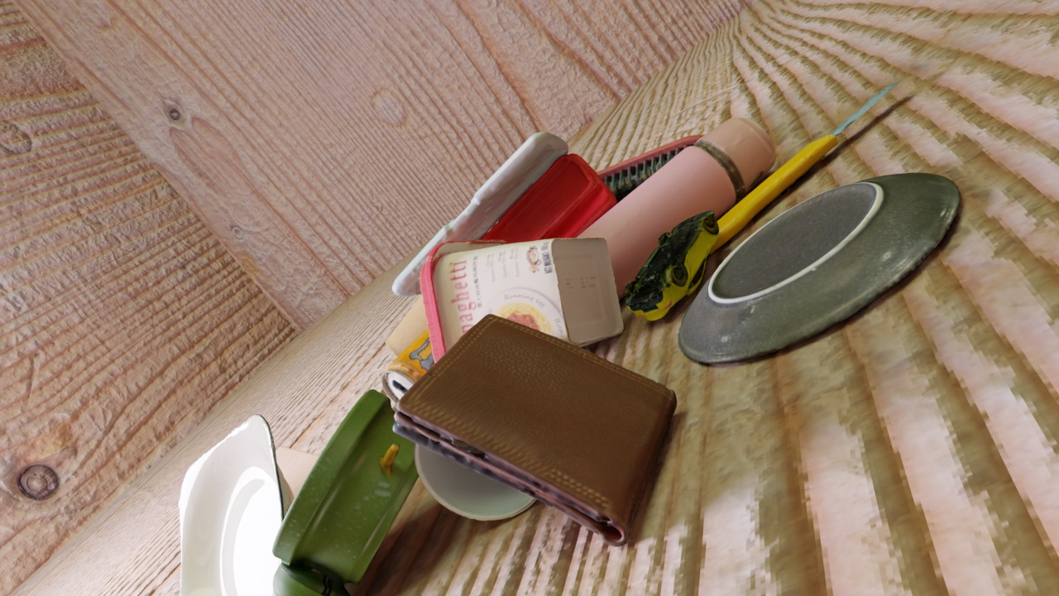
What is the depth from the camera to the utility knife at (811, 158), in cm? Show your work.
Opposite edges: (713, 246), (896, 84)
Physical span across the view ≈ 19.3 cm
Span in pixels = √((896 − 713)² + (246 − 84)²) = 244 px
Focal length ≈ 760 px
Depth = focal length × physical span ÷ span in pixels = 760 × 19.3 ÷ 244 = 60.1 cm
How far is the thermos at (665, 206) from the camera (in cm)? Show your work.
Opposite edges: (610, 259), (767, 134)
Physical span across the view ≈ 17.5 cm
Span in pixels = √((767 − 610)² + (259 − 134)²) = 201 px
Depth = focal length × physical span ÷ span in pixels = 760 × 17.5 ÷ 201 = 66.2 cm
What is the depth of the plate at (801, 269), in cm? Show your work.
Opposite edges: (677, 342), (957, 186)
Physical span across the view ≈ 19.0 cm
Span in pixels = √((957 − 677)² + (342 − 186)²) = 321 px
Depth = focal length × physical span ÷ span in pixels = 760 × 19.0 ÷ 321 = 45.0 cm
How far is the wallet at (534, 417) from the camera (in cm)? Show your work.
Opposite edges: (429, 369), (653, 483)
Physical span across the view ≈ 12.7 cm
Span in pixels = √((653 − 429)² + (483 − 369)²) = 251 px
Depth = focal length × physical span ÷ span in pixels = 760 × 12.7 ÷ 251 = 38.5 cm
